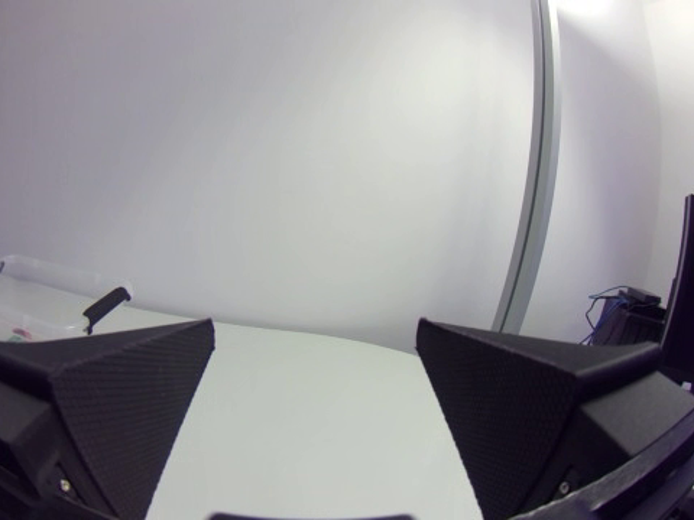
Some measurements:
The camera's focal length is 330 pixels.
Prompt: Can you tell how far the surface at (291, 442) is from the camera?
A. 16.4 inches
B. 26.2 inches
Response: A

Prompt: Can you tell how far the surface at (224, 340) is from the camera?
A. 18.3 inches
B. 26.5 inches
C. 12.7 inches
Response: B

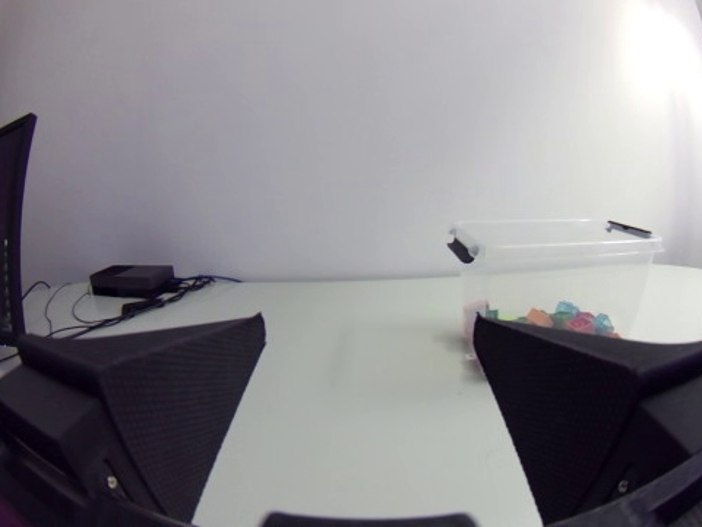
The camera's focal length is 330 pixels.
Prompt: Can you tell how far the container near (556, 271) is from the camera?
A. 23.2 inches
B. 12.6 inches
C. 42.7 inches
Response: B

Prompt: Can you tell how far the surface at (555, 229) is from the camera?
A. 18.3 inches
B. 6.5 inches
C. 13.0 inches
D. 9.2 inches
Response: A

